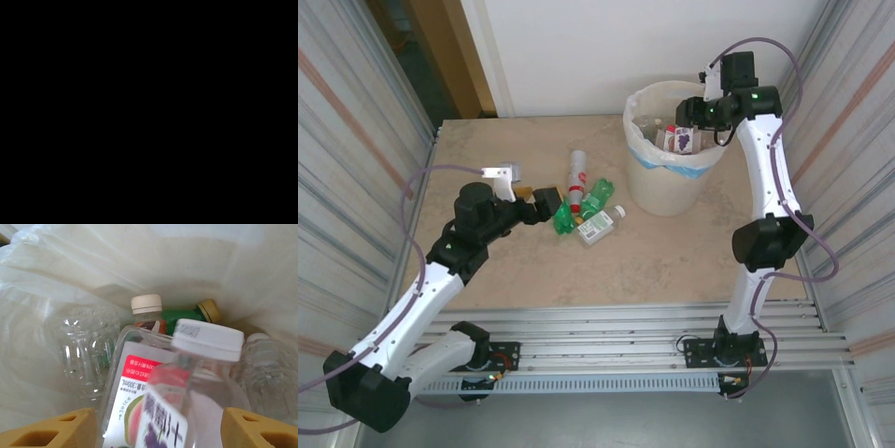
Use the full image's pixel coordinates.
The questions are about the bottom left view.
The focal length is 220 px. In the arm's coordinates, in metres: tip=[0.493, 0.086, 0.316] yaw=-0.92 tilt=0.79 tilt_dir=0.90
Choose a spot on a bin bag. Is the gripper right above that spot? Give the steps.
Bin bag: pixel (49, 281)
Spot straight below the gripper: (169, 415)
Gap right in the picture ≈ -0.101 m
Gap up in the picture ≈ 0.101 m
Picture right, in the arm's axes = (cos(yaw), sin(yaw)) = (cos(-0.92), sin(-0.92)) = (0.606, -0.796)
Picture up, in the arm's axes = (-sin(yaw), cos(yaw)) = (0.796, 0.606)
Move = gap right × picture right + gap up × picture up = -0.101 × (0.606, -0.796) + 0.101 × (0.796, 0.606) = (0.019, 0.142) m
New position = tip + move = (0.493, 0.086) + (0.019, 0.142) = (0.512, 0.228) m
Length of the move = √(0.019² + 0.142²) = 0.143 m
Lined up (within 0.02 m)? 0.143 ≥ 0.02, so no
